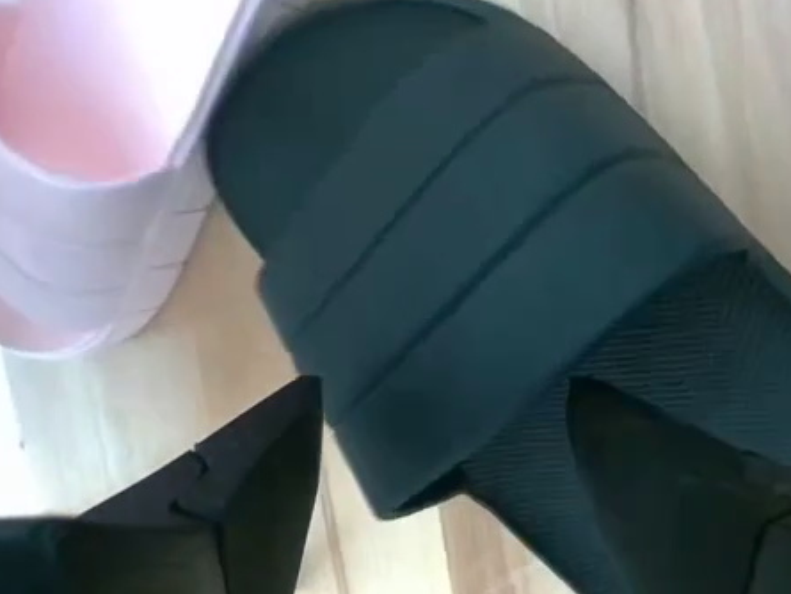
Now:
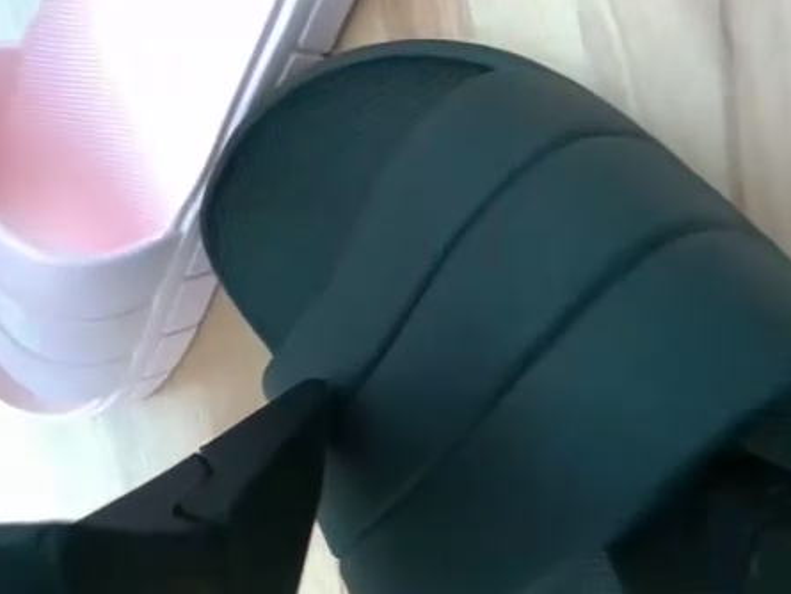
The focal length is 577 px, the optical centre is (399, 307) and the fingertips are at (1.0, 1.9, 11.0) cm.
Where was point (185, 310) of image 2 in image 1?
[174, 245]
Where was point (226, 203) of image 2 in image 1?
[229, 129]
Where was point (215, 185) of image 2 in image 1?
[217, 116]
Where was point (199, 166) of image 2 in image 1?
[192, 105]
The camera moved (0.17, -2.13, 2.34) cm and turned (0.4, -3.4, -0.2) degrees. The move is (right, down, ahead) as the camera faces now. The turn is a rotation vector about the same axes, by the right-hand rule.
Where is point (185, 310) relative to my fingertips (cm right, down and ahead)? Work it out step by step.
Match in image 1: (174, 245)
Lens distortion: small
With the camera's turn undone = (174, 245) rotated by (-0.4, 3.4, 0.2) degrees = (213, 250)
Parallax in y = 250 - 310 = -60 px
Pixels from centre = 250 - 307 = -57 px
Depth = (focal length * move down - pixels from centre * move ahead) / parallax = (577 * (-2.13) - (-57) * 2.34) / (-60) = (-1229.01 - (-133.38)) / (-60) = -1095.63 / (-60) = 18.3 cm
Right of the camera = (x - centre x) * depth / focal length = (185 - 399) * 18.3 / 577 = -6.8 cm
Down from the camera = (y - centre y) * depth / focal length = (310 - 307) * 18.3 / 577 = 0.1 cm
From the fingertips = (right, down, depth) - fingertips = (-6.8, 0.1, 18.3) - (1.0, 1.9, 11.0) = (-7.8, -1.8, 7.3) cm
Between the fingers? no
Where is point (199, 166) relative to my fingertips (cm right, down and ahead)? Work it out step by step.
Match in image 1: (192, 105)
Lens distortion: small
With the camera's turn undone = (192, 105) rotated by (-0.4, 3.4, 0.2) degrees = (231, 113)
Parallax in y = 113 - 166 = -53 px
Pixels from centre = 113 - 307 = -194 px
Depth = (focal length * move down - pixels from centre * move ahead) / parallax = (577 * (-2.13) - (-194) * 2.34) / (-53) = (-1229.01 - (-453.96)) / (-53) = -775.05 / (-53) = 14.6 cm
Right of the camera = (x - centre x) * depth / focal length = (199 - 399) * 14.6 / 577 = -5.1 cm
Down from the camera = (y - centre y) * depth / focal length = (166 - 307) * 14.6 / 577 = -3.6 cm
From the fingertips = (right, down, depth) - fingertips = (-5.1, -3.6, 14.6) - (1.0, 1.9, 11.0) = (-6.1, -5.5, 3.6) cm
Between the fingers? no
